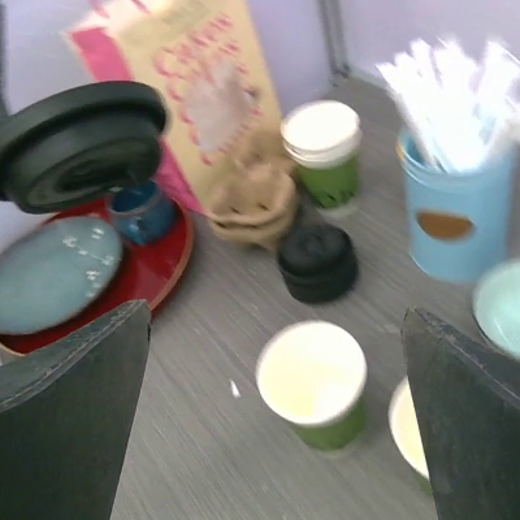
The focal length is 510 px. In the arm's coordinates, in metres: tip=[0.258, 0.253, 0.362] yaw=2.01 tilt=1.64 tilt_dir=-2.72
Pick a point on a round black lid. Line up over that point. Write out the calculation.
Round black lid: pixel (79, 143)
Going straight down, the gripper lands: below the image
Offset right in the image ≈ -0.072 m
Offset up in the image ≈ 0.078 m
Image right, in the arm's axes = (cos(yaw), sin(yaw)) = (cos(2.01), sin(2.01)) = (-0.425, 0.905)
Image up, in the arm's axes = (-sin(yaw), cos(yaw)) = (-0.905, -0.425)
Move = offset right × image right + offset up × image up = -0.072 × (-0.425, 0.905) + 0.078 × (-0.905, -0.425) = (-0.040, -0.098) m
Target = tip + move = (0.258, 0.253) + (-0.040, -0.098) = (0.218, 0.155) m
Length of the move = √((-0.040)² + (-0.098)²) = 0.106 m
Lined up to begin with (within 0.02 m)? 0.106 ≥ 0.02, so no
